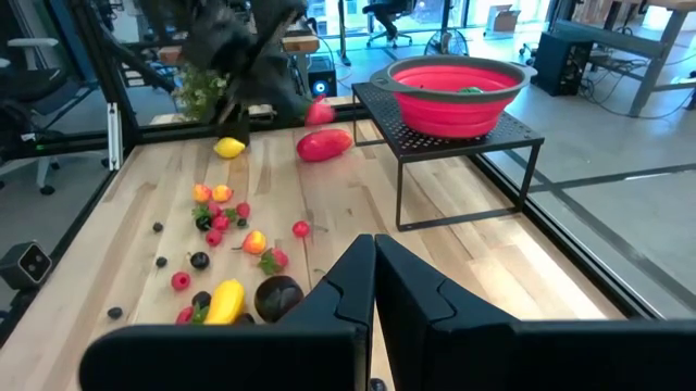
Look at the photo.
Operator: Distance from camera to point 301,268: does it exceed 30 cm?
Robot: yes
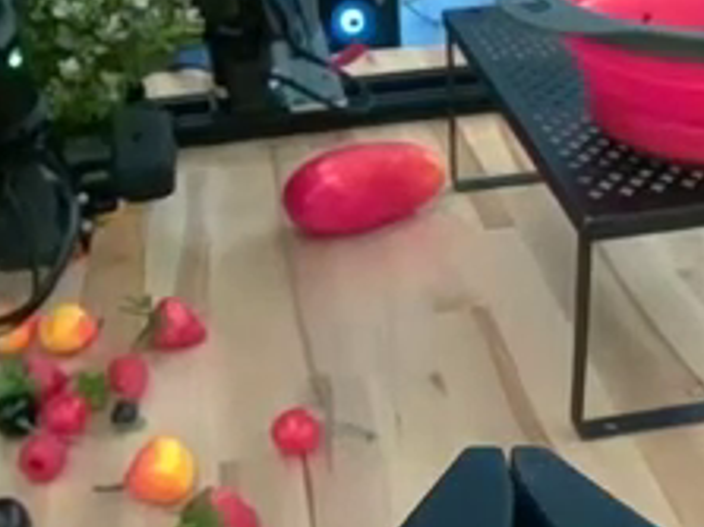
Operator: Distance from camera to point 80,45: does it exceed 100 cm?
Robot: no
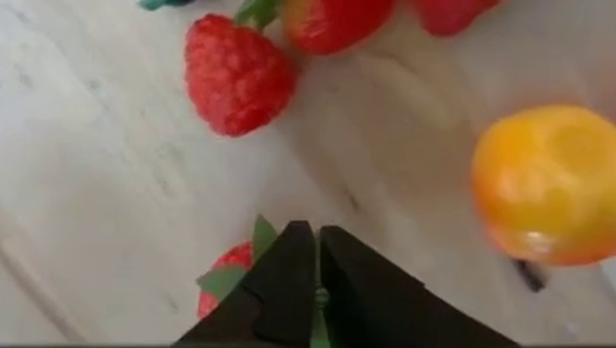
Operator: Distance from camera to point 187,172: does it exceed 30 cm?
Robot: no
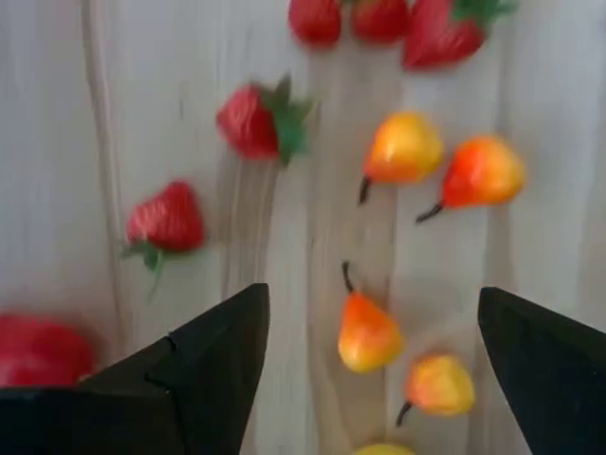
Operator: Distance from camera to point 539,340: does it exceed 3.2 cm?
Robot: yes
